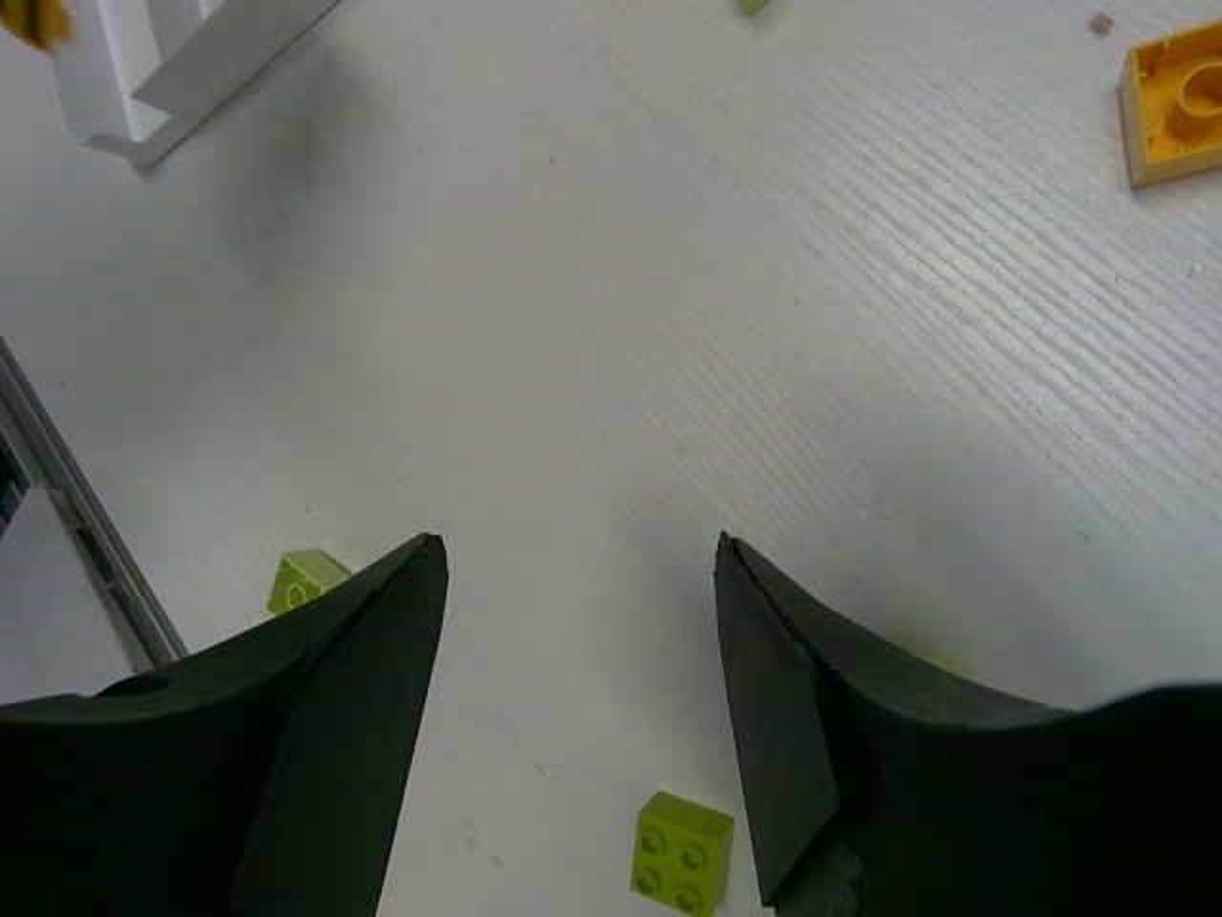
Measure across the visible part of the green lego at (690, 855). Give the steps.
Physical size ~ 3.6 cm
Endpoints: (633, 847), (730, 861)
Apparent size = sqrt((730 - 633)**2 + (861 - 847)**2) = 98 px
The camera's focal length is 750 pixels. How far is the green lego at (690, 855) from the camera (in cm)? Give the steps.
Distance from the camera = focal length * physical size / apparent size = 750 * 3.6 / 98 = 27.6 cm
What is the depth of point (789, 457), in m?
0.262
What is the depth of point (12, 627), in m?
0.512
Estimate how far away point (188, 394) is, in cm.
41.6
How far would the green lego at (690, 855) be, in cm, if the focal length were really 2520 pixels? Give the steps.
Distance from the camera = focal length * physical size / apparent size = 2520 * 3.6 / 98 = 92.6 cm
